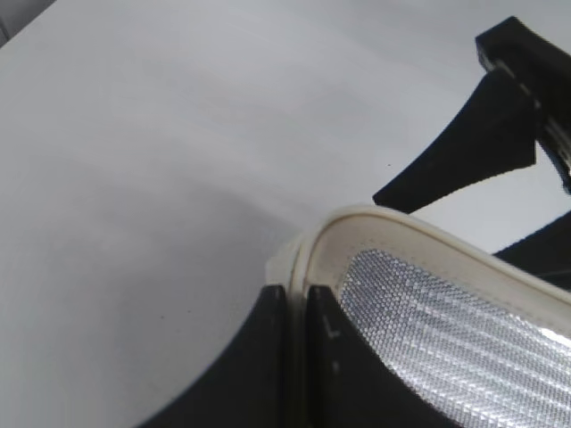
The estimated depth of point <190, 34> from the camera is 32.6 cm.
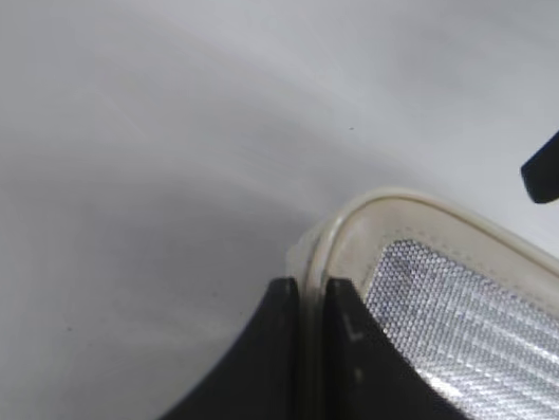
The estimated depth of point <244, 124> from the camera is 28.3 cm.
